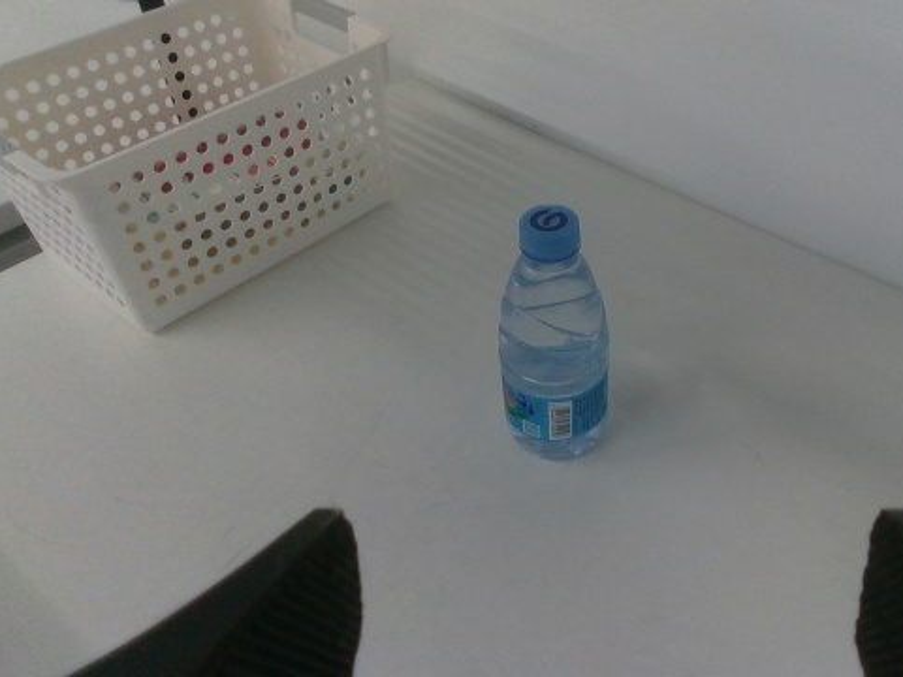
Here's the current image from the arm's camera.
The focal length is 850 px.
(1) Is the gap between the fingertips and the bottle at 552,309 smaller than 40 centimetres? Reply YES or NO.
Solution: YES
